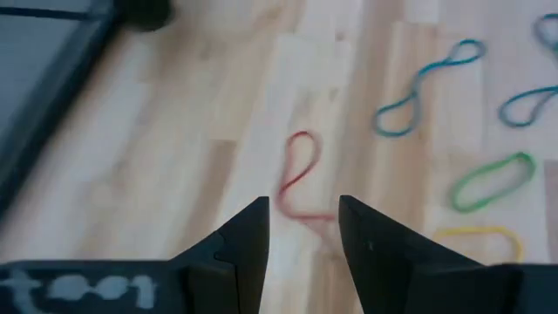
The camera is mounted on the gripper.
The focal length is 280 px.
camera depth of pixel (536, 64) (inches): 10.6
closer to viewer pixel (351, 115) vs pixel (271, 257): pixel (271, 257)
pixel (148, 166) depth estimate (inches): 11.5
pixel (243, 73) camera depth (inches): 12.6
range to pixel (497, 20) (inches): 11.6
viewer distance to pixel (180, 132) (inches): 11.9
